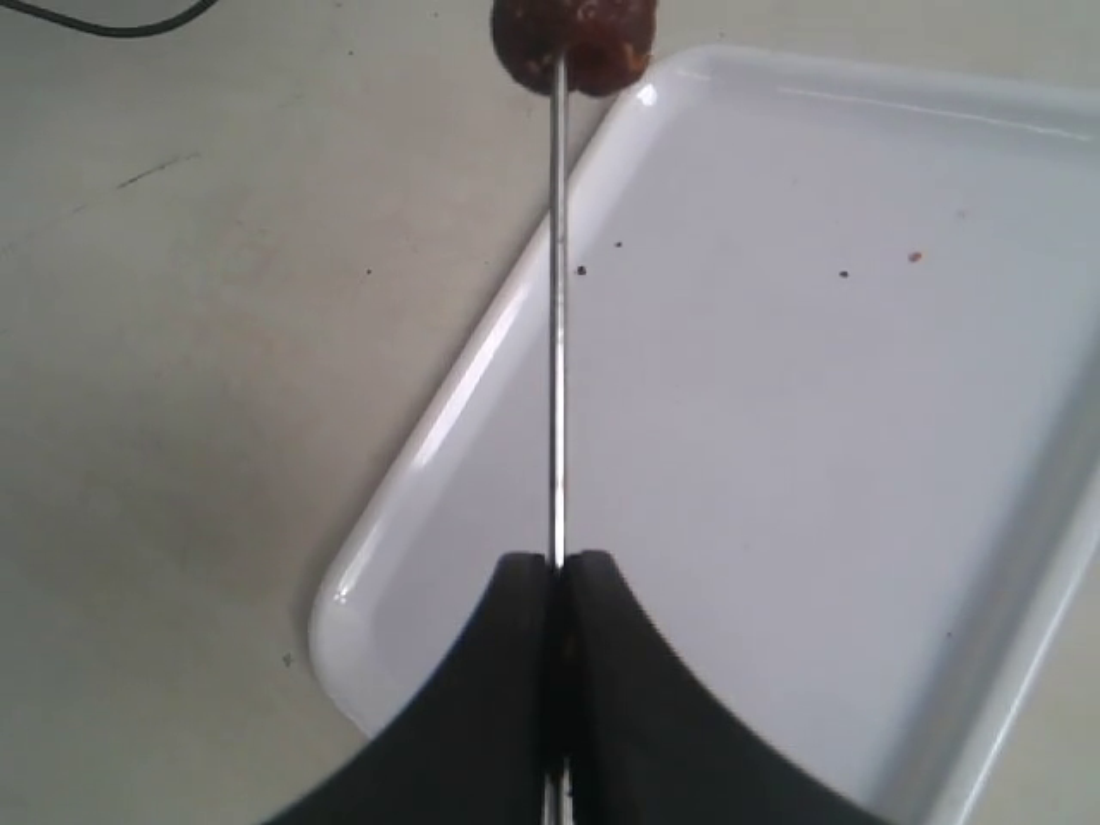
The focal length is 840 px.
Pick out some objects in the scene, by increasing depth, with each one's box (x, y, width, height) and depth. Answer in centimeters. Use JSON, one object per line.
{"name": "brown meatball", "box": [492, 0, 165, 96], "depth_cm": 10.7}
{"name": "white plastic tray", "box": [311, 48, 789, 775], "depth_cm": 25.0}

